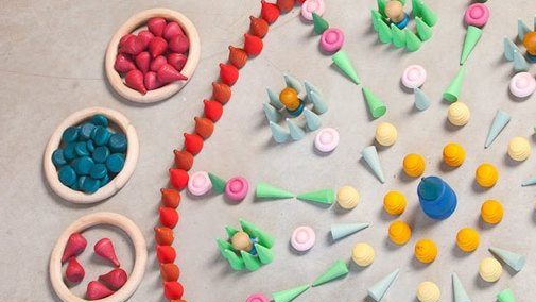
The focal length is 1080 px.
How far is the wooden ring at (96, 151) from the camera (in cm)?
165.3
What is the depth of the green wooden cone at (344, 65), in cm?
161.8
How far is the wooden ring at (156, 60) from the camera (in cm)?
168.6
